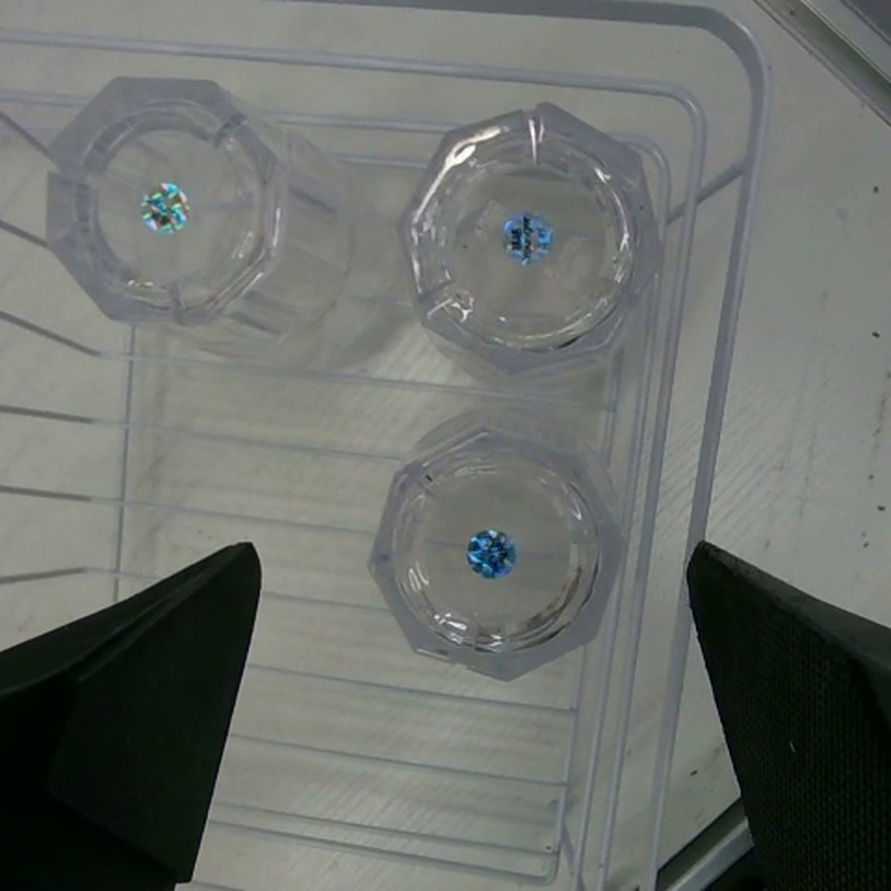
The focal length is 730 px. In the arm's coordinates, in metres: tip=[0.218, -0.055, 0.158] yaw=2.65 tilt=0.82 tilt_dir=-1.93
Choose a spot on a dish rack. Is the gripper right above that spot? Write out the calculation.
Dish rack: at (62, 453)
Going straight down, the gripper lands at: (491, 514)
Error right in the picture: about -0.202 m
Error up in the picture: about 0.006 m
Picture right, in the arm's axes = (cos(yaw), sin(yaw)) = (cos(2.65), sin(2.65)) = (-0.882, 0.472)
Picture up, in the arm's axes = (-sin(yaw), cos(yaw)) = (-0.472, -0.882)
Move = error right * picture right + error up * picture up = -0.202 * (-0.882, 0.472) + 0.006 * (-0.472, -0.882) = (0.175, -0.101) m
Target = tip + move = (0.218, -0.055) + (0.175, -0.101) = (0.393, -0.156) m
Distance to move = sqrt(0.175^2 + (-0.101)^2) = 0.202 m
Lined up (within 0.02 m)? 0.202 >= 0.02, so no
